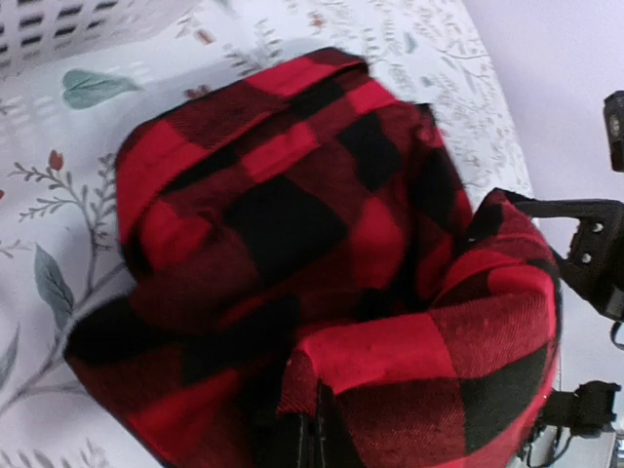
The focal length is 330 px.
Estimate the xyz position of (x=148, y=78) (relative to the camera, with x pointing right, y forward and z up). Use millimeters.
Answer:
(-66, 116, 62)

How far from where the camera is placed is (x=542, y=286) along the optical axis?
3.59 inches

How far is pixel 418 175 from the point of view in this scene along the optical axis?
16.9 centimetres

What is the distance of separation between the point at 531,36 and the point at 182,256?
59.8cm

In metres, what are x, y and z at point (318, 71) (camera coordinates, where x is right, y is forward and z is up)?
(0.005, 0.149, 0.077)

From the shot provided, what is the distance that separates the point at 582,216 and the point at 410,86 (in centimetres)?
16.1

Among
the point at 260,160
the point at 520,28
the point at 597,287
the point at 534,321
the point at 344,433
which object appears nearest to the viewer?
the point at 344,433

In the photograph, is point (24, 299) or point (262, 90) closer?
point (24, 299)

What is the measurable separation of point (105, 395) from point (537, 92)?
624mm

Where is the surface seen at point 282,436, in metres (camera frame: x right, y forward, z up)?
(-0.006, 0.065, -0.047)

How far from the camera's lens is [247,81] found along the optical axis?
131 millimetres

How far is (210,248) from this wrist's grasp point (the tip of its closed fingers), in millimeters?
55

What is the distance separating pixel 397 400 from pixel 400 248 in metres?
0.085

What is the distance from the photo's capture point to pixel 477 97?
34.2 cm

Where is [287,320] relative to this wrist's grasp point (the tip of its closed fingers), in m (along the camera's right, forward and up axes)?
(-0.008, 0.018, 0.021)

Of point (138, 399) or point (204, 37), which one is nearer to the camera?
point (138, 399)

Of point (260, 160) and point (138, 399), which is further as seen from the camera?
point (260, 160)

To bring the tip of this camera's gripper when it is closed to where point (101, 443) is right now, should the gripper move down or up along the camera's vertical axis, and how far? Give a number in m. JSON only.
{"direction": "down", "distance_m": 0.027}

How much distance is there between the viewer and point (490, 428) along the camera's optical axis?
84 millimetres

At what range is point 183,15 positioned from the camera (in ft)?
0.414

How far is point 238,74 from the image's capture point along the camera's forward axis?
14.4cm

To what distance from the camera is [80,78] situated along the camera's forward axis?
0.098 meters

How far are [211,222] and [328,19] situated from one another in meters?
0.168

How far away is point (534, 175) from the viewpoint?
1.576 feet

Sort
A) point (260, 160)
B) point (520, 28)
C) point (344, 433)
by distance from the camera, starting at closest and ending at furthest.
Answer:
point (344, 433) → point (260, 160) → point (520, 28)

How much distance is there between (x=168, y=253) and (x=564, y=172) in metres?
0.596

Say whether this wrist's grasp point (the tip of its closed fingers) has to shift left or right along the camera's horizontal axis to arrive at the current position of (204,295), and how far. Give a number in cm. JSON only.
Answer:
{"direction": "left", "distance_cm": 3.2}
